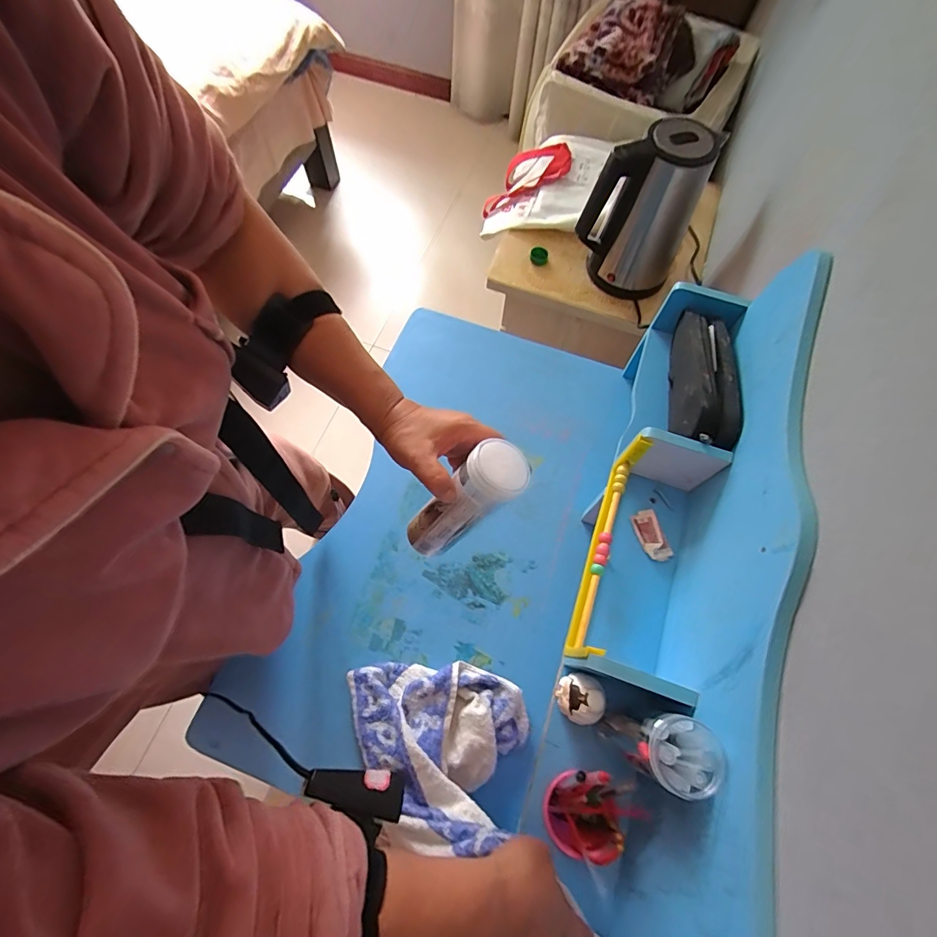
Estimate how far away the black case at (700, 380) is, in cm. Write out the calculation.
Edge pixels: (705, 316), (703, 442)
True span ~ 15.3 cm
Span in the image = sqrt((705 - 703)**2 + (442 - 316)**2) = 126 px
Focal length ~ 450 px
Distance from the camera = focal length * true span / span in the image = 450 * 15.3 / 126 = 54.6 cm
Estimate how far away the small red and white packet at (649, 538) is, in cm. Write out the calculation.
Edge pixels: (639, 510), (663, 562)
True span ~ 6.7 cm
Span in the image = sqrt((663 - 639)**2 + (562 - 510)**2) = 57 px
Distance from the camera = focal length * true span / span in the image = 450 * 6.7 / 57 = 52.9 cm
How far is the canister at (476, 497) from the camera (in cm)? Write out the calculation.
Edge pixels: (519, 449), (416, 552)
True span ~ 13.6 cm
Span in the image = sqrt((519 - 416)**2 + (552 - 449)**2) = 146 px
Distance from the camera = focal length * true span / span in the image = 450 * 13.6 / 146 = 41.9 cm
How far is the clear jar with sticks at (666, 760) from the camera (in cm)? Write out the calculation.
Edge pixels: (614, 714), (712, 797)
True span ~ 10.7 cm
Span in the image = sqrt((712 - 614)**2 + (797 - 714)**2) = 128 px
Distance from the camera = focal length * true span / span in the image = 450 * 10.7 / 128 = 37.6 cm
